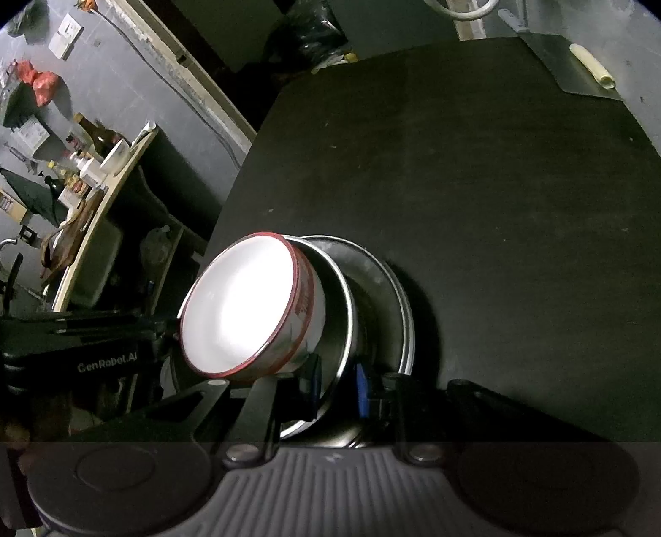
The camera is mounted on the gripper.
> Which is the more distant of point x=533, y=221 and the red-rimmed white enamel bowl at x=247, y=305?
Point x=533, y=221.
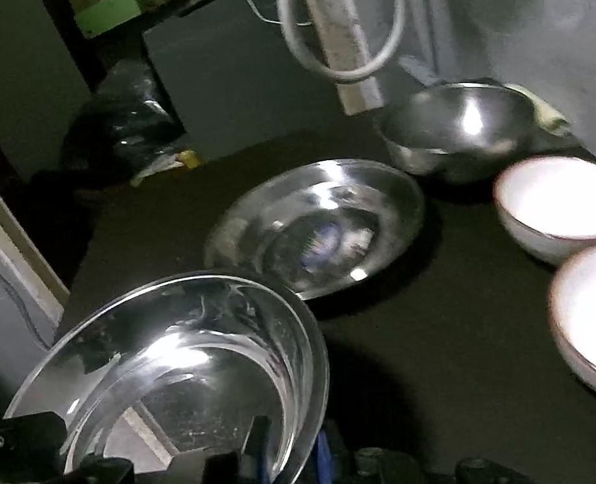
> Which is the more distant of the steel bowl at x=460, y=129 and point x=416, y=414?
The steel bowl at x=460, y=129.
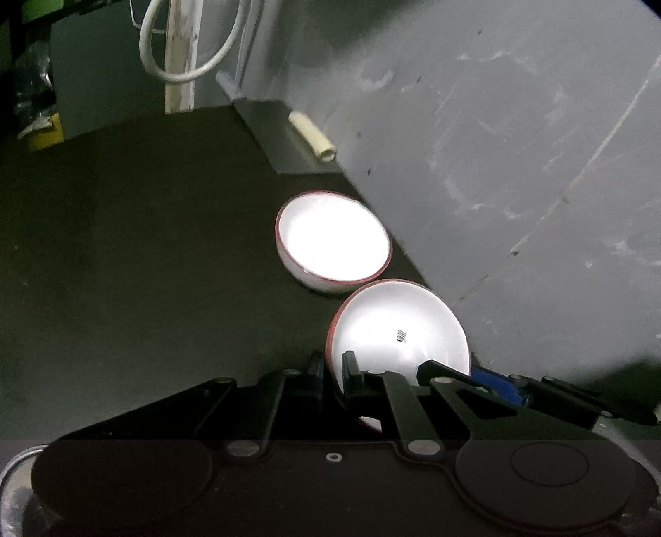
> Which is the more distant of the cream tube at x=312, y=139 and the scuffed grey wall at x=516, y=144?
The cream tube.
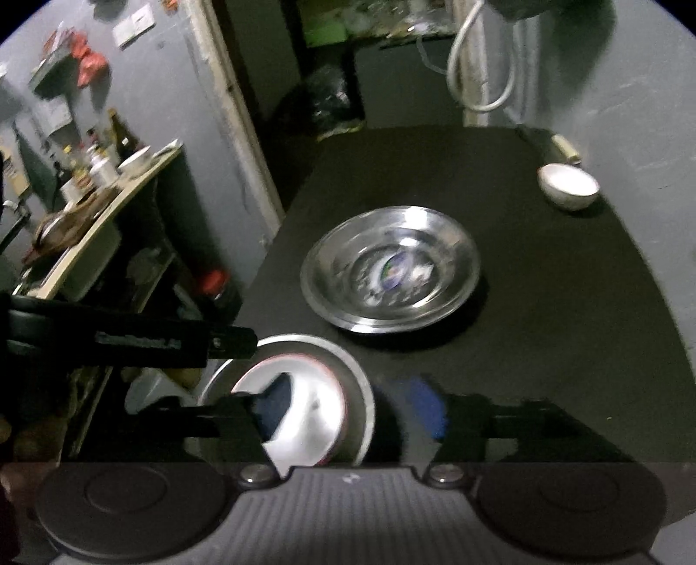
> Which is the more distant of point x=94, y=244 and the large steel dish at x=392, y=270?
Point x=94, y=244.
